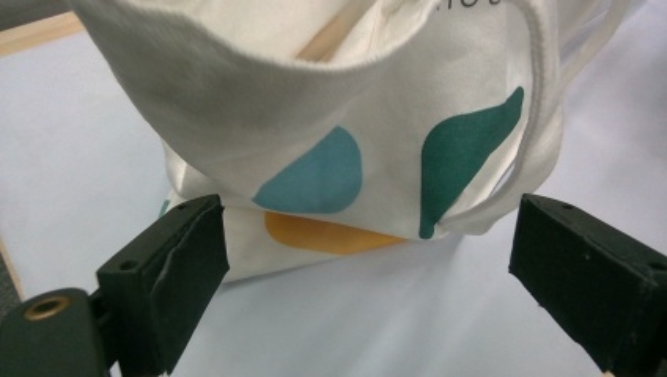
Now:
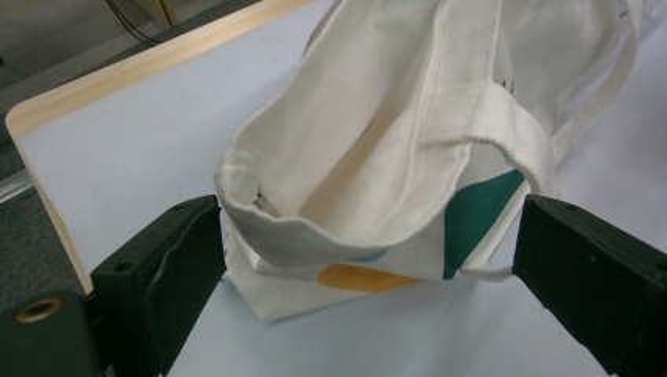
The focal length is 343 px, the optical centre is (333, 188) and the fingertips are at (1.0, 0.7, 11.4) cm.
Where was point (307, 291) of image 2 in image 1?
[266, 250]
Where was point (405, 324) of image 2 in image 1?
[376, 291]
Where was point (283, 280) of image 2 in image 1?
[238, 237]
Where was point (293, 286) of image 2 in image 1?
[249, 245]
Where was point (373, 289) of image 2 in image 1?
[341, 252]
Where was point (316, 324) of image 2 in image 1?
[275, 290]
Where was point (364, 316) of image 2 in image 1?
[329, 282]
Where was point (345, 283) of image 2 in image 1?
[309, 243]
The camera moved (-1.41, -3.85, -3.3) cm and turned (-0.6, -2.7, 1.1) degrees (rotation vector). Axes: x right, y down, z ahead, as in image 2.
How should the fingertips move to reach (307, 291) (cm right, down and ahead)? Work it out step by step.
Match in image 1: (266, 250)
Lens distortion: small
With the camera's turn undone = (266, 250) rotated by (0.6, 2.7, -1.1) degrees = (284, 247)
Shift in y = 247 − 291 = -44 px
Pixels from centre = 247 − 188 = 59 px
Depth = (focal length × move down − pixels from centre × move ahead) ÷ shift = (343 × (-3.85) − 59 × (-3.3)) ÷ (-44) = (-1320.55 − (-194.7)) ÷ (-44) = -1125.85 ÷ (-44) = 25.6 cm
Right of the camera = (x − centre x) × depth ÷ focal length = (307 − 333) × 25.6 ÷ 343 = -1.9 cm
Down from the camera = (y − centre y) × depth ÷ focal length = (291 − 188) × 25.6 ÷ 343 = 7.7 cm
From the fingertips = (right, down, depth) − fingertips = (-1.9, 7.7, 25.6) − (1.0, 0.7, 11.4) = (-2.9, 7.0, 14.2) cm
Is that point where the fingertips would close? no
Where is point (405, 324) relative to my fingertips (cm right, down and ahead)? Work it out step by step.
Match in image 1: (376, 291)
Lens distortion: small
With the camera's turn undone = (376, 291) rotated by (0.6, 2.7, -1.1) degrees = (394, 287)
Shift in y = 287 − 324 = -37 px
Pixels from centre = 287 − 188 = 99 px
Depth = (focal length × move down − pixels from centre × move ahead) ÷ shift = (343 × (-3.85) − 99 × (-3.3)) ÷ (-37) = (-1320.55 − (-326.7)) ÷ (-37) = -993.85 ÷ (-37) = 26.9 cm
Right of the camera = (x − centre x) × depth ÷ focal length = (405 − 333) × 26.9 ÷ 343 = 5.6 cm
Down from the camera = (y − centre y) × depth ÷ focal length = (324 − 188) × 26.9 ÷ 343 = 10.7 cm
From the fingertips = (right, down, depth) − fingertips = (5.6, 10.7, 26.9) − (1.0, 0.7, 11.4) = (4.6, 10.0, 15.5) cm
Is that point where the fingertips would close? no
